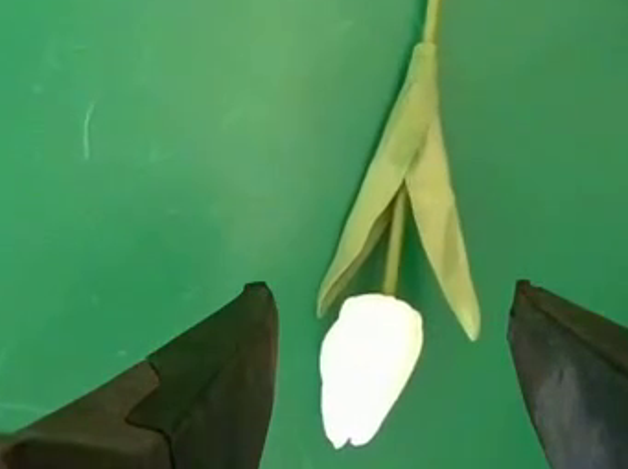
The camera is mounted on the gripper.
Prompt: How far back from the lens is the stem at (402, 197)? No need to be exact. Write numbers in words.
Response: one hundred ninety-nine millimetres

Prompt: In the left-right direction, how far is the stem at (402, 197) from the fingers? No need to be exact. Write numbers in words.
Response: nine millimetres to the right

